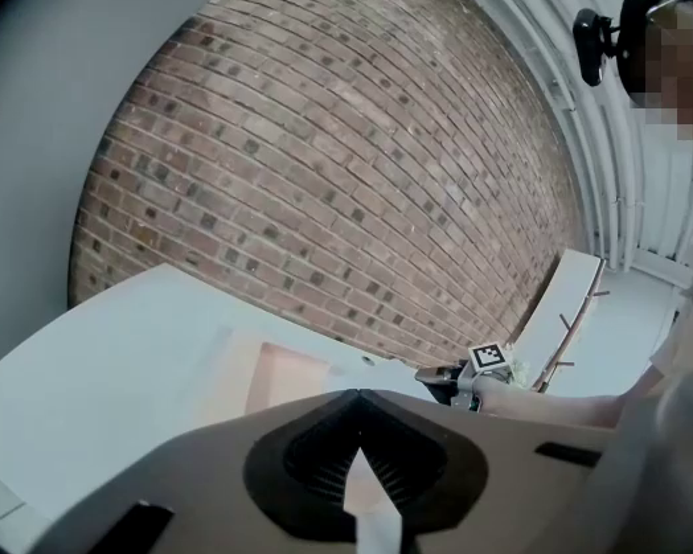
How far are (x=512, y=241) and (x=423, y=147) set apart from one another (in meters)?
0.69

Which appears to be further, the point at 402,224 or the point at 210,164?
the point at 402,224

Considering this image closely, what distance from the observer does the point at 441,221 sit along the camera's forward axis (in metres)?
0.69

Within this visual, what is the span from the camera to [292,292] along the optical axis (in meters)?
0.63

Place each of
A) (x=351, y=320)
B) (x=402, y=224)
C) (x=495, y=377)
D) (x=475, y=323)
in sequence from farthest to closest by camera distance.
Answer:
(x=475, y=323) → (x=351, y=320) → (x=402, y=224) → (x=495, y=377)

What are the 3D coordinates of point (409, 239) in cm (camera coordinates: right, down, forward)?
(22.1, -13.4, 68.3)

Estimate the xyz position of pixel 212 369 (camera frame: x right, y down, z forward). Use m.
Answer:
(-0.249, 0.165, 0.309)

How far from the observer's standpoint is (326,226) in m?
0.60

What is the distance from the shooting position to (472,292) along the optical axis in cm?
85.3

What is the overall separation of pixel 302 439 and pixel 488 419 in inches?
2.85

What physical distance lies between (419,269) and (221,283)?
2.237ft

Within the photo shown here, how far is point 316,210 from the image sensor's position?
22.71 inches

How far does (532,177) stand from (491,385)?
115.4 centimetres

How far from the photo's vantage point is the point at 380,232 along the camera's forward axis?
0.65 meters

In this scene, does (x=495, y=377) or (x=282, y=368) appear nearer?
(x=495, y=377)

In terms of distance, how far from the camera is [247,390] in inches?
9.44

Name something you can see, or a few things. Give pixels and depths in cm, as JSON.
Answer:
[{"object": "folder", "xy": [277, 376], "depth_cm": 38.1}]

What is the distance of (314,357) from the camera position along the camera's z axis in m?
0.44
